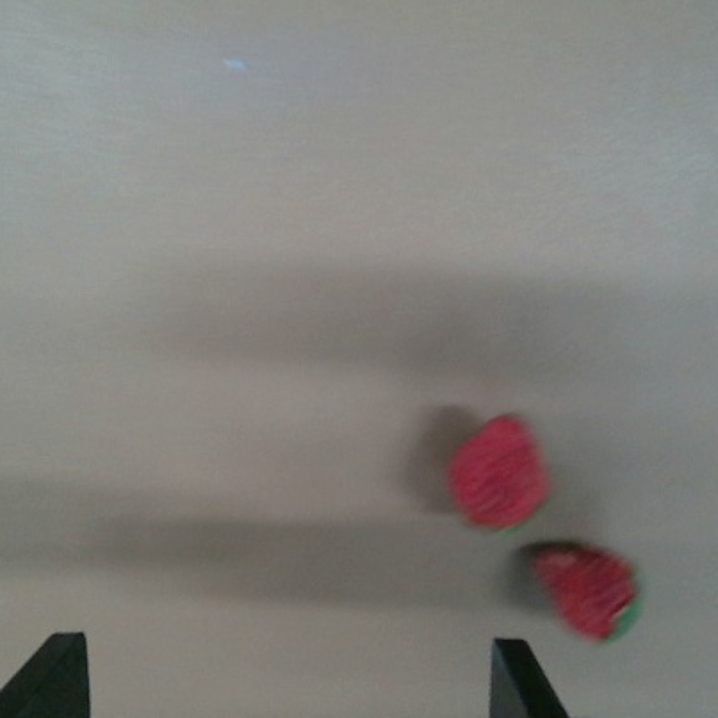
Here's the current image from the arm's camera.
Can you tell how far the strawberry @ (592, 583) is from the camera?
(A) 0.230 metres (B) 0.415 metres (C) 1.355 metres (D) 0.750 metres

(A)

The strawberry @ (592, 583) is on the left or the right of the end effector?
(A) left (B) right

(B)

